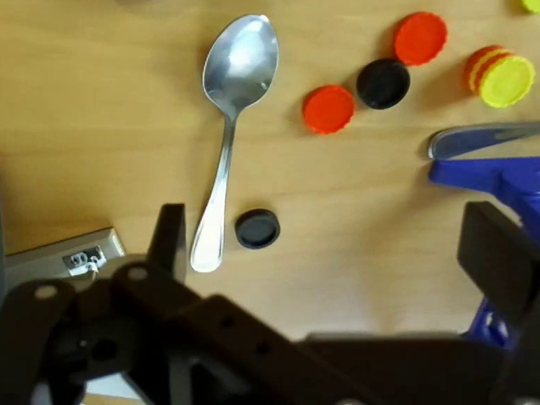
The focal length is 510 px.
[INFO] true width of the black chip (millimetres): 32
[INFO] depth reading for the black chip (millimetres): 357
